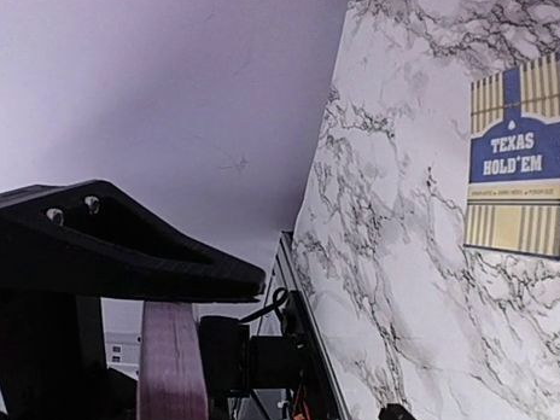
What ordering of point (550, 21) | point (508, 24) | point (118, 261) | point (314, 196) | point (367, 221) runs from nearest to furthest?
point (118, 261) < point (550, 21) < point (508, 24) < point (367, 221) < point (314, 196)

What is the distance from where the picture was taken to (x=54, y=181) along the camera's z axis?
0.535 meters

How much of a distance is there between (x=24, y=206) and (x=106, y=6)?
43.6 centimetres

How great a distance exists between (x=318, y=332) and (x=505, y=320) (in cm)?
27.6

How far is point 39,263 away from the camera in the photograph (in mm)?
96

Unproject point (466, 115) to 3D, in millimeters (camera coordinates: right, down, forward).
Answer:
(117, -59, 239)

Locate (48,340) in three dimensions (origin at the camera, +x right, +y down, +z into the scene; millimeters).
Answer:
(-81, 46, 126)

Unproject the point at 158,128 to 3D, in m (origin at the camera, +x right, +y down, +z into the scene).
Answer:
(-0.159, -0.108, 0.527)

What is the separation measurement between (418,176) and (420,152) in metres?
0.018

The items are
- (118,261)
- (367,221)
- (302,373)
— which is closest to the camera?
(118,261)

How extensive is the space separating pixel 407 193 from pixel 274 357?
0.241 metres

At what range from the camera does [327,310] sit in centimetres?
42.7

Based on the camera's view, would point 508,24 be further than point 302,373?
No

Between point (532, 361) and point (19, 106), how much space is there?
59.7 centimetres

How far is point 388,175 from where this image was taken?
33.3 cm

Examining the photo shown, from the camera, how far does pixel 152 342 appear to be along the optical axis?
0.085m

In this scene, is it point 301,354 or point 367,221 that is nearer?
point 367,221

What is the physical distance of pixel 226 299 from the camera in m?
0.108

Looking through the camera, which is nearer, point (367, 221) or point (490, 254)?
point (490, 254)

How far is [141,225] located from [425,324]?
203mm

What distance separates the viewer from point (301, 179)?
59.8cm

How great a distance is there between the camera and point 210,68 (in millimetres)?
499

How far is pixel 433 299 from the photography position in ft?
0.836
